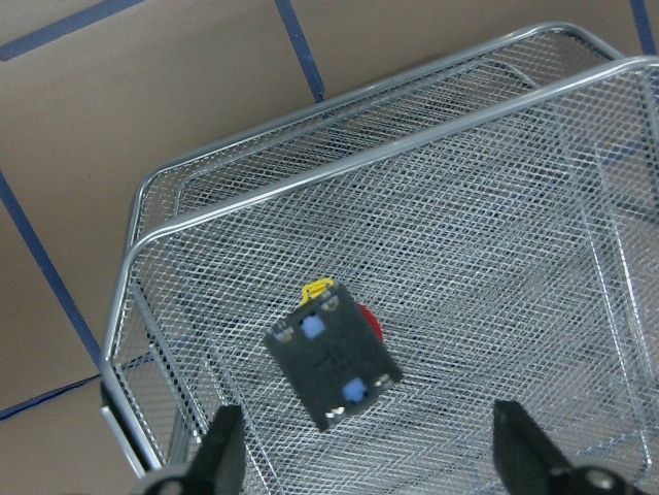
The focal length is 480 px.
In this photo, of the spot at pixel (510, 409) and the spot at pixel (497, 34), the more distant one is the spot at pixel (497, 34).
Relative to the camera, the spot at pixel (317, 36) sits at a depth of 33 cm.
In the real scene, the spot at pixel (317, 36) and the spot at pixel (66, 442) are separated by 37 cm, point to point.
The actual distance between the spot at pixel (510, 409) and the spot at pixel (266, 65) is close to 28 cm.
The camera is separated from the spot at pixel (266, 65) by 33 cm.
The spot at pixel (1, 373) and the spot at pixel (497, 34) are 45 cm apart.
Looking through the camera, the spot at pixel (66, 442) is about 38 cm away.
